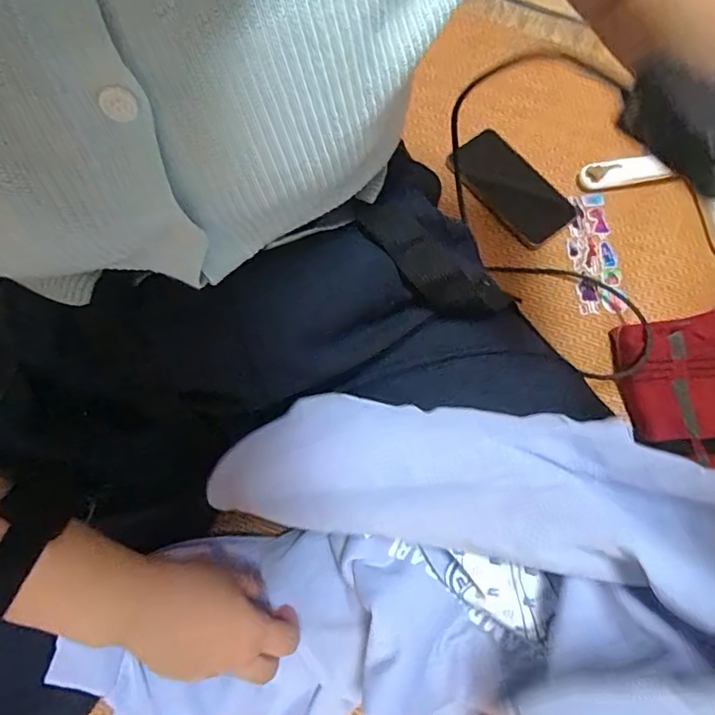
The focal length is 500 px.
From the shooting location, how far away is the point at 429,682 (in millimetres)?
330

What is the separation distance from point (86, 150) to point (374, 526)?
25.3 centimetres

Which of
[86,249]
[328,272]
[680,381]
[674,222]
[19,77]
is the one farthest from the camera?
[674,222]

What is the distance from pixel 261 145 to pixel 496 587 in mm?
273

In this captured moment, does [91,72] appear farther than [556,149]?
No

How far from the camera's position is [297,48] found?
17.9 centimetres

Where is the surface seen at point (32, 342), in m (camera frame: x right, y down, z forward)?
(-0.239, -0.011, 0.369)

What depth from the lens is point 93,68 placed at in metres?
0.17

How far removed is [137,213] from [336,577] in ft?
1.03

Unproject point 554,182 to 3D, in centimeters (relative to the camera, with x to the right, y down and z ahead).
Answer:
(24.3, -21.6, 61.7)

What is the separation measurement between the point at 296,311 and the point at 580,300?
14.15 inches

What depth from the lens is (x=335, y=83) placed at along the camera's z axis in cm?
19.2

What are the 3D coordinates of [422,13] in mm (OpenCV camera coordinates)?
(25, -134, 196)

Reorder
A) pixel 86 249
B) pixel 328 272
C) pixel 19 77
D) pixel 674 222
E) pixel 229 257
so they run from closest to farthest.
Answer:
pixel 19 77
pixel 86 249
pixel 229 257
pixel 328 272
pixel 674 222

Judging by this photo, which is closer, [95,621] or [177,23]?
[177,23]

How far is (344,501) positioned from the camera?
33.2 centimetres

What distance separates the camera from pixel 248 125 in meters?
0.19

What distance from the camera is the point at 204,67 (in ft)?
0.58

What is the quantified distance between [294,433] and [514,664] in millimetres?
213

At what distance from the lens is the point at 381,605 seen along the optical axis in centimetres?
32.3

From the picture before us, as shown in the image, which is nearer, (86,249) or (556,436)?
(86,249)

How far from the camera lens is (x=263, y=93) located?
0.19 meters

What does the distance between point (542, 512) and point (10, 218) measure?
0.27 m
